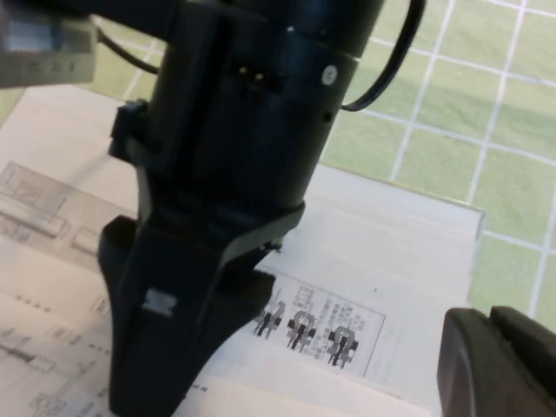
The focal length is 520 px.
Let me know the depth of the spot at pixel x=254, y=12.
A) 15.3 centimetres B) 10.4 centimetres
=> A
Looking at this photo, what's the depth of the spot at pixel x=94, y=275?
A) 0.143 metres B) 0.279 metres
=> B
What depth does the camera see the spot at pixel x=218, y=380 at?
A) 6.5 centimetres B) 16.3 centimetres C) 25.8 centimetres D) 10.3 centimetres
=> C
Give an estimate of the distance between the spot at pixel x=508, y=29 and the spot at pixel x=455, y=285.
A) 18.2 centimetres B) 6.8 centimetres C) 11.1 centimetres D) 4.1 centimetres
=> A
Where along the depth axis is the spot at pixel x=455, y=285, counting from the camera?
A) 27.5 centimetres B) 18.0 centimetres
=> A
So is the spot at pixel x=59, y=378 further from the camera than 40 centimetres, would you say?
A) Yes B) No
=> B
